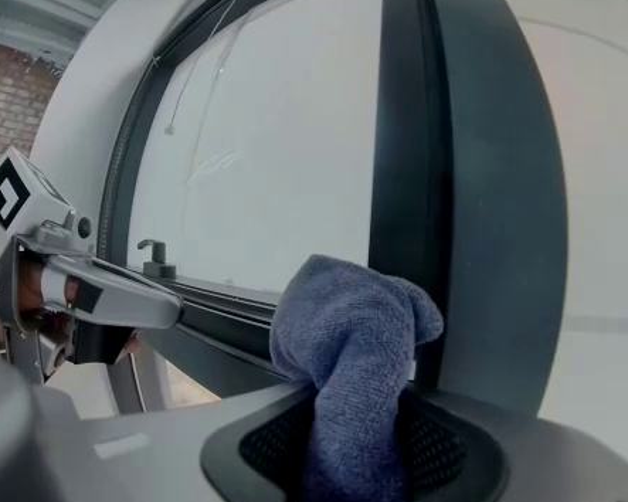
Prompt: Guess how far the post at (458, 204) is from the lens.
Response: roughly 10.0 cm

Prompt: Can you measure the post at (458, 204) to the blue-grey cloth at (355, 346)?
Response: roughly 9.3 cm

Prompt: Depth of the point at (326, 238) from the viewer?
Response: roughly 23.6 cm

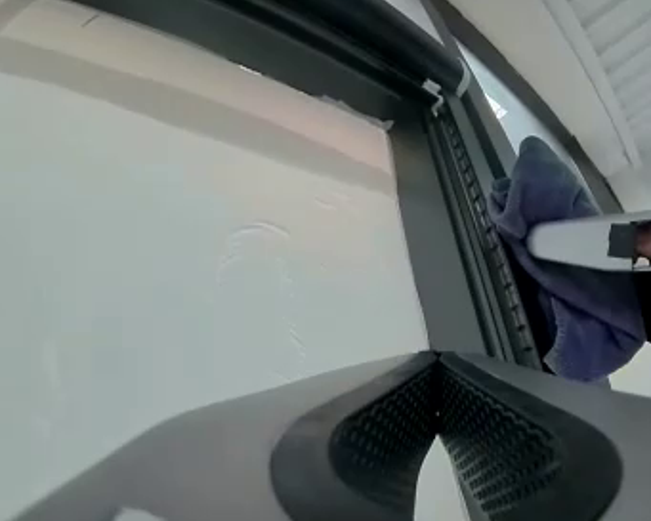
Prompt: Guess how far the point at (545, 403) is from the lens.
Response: roughly 6.0 cm

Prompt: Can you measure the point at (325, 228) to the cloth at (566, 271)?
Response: roughly 17.1 cm

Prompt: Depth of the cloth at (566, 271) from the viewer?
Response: roughly 13.4 cm

